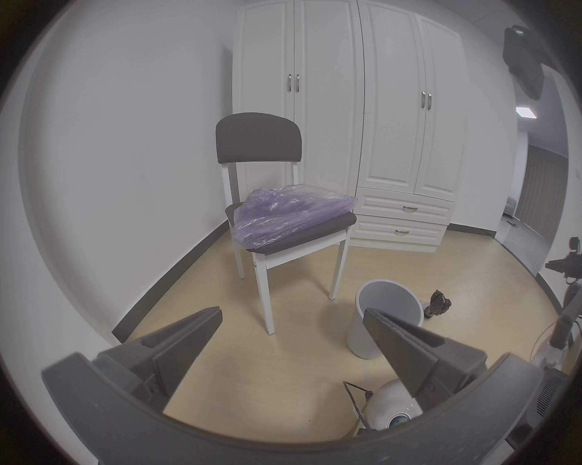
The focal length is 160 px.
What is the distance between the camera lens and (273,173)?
969 mm

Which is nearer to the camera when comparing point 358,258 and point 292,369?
point 292,369

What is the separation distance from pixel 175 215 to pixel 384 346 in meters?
1.006

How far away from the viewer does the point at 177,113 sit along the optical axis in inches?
24.32

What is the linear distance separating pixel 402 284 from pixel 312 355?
658 mm

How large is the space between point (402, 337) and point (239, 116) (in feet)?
2.366

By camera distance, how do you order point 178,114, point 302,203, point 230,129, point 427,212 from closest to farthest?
point 302,203, point 230,129, point 178,114, point 427,212

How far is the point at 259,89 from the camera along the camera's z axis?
28.37 inches

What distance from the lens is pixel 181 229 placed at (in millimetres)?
817

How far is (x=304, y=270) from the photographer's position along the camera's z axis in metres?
0.906

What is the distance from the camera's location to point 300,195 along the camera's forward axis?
0.543 m

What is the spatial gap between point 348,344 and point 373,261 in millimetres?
619

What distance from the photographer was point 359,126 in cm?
74.1

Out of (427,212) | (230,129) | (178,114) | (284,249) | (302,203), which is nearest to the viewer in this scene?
(284,249)

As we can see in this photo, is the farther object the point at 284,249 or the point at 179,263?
the point at 179,263

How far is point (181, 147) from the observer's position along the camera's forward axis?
28.36 inches

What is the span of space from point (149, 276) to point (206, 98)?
1.172 m

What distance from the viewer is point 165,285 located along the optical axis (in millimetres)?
692

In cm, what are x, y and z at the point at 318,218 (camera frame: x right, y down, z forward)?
(7.3, -3.9, 41.2)

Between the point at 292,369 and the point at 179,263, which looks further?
the point at 179,263

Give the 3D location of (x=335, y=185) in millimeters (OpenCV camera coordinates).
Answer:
(276, -297, 937)

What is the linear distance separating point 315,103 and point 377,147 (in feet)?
1.433

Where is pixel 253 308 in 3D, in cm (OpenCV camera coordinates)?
(-17.1, 34.7, 67.3)
